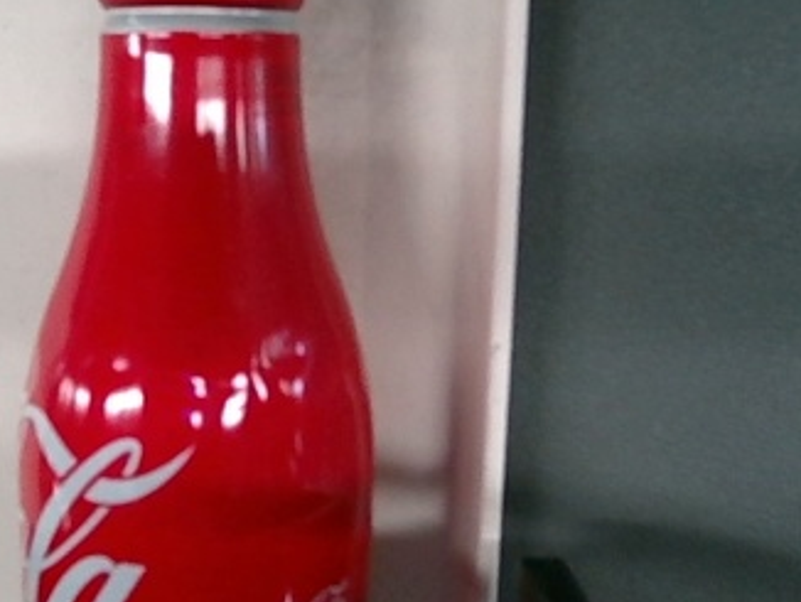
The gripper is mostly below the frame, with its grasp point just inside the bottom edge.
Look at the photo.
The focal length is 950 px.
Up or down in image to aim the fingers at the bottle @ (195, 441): up
